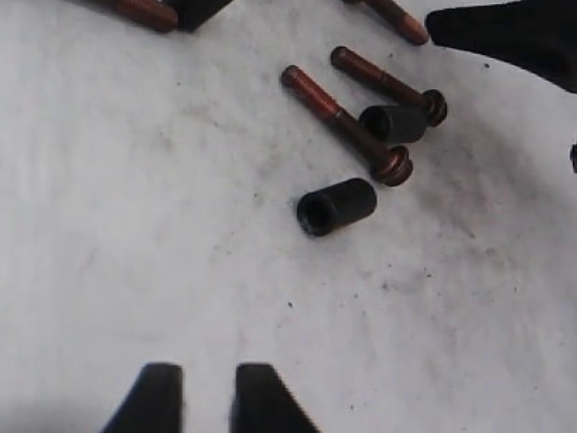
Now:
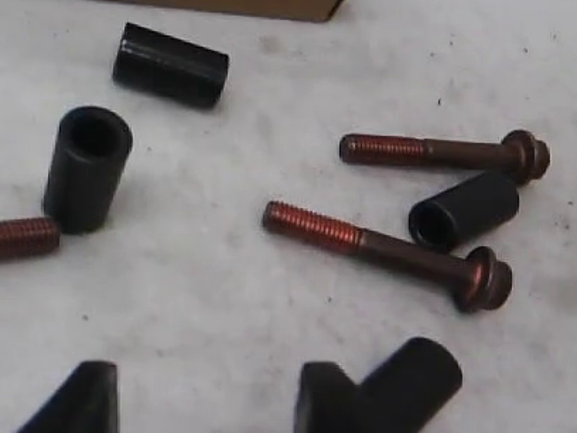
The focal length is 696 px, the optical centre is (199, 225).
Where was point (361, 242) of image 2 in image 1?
[337, 115]
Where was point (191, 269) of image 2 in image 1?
[238, 84]
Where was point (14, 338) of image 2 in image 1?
[139, 75]
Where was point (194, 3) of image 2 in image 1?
out of view
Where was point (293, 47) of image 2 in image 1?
out of view
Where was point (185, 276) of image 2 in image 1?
[235, 87]
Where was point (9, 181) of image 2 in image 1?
out of view
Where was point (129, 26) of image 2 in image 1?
out of view
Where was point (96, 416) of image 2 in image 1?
on the gripper
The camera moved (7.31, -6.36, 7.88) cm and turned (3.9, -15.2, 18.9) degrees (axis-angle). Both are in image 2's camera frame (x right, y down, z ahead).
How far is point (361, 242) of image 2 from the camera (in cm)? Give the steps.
In image 1: (337, 115)
Lens distortion: small
Corrected for the turn = (337, 115) rotated by (-3.9, 15.2, -18.9) degrees = (498, 82)
Disparity in y = 82 − 242 = -160 px
Pixels from centre = 82 − 225 = -143 px
Depth = (focal length × move down − pixels from centre × move ahead) / disparity = (696 × (-6.36) − (-143) × 7.88) / (-160) = (-4426.56 − (-1126.84)) / (-160) = -3299.72 / (-160) = 20.6 cm
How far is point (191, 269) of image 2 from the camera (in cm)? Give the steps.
In image 1: (238, 84)
Lens distortion: small
Corrected for the turn = (238, 84) rotated by (-3.9, 15.2, -18.9) degrees = (383, 91)
Disparity in x = 383 − 191 = 192 px
Pixels from centre = 383 − 199 = 184 px
Depth = (focal length × move right − pixels from centre × move ahead) / disparity = (696 × 7.31 − 184 × 7.88) / 192 = (5087.76 − 1449.92) / 192 = 3637.84 / 192 = 18.9 cm
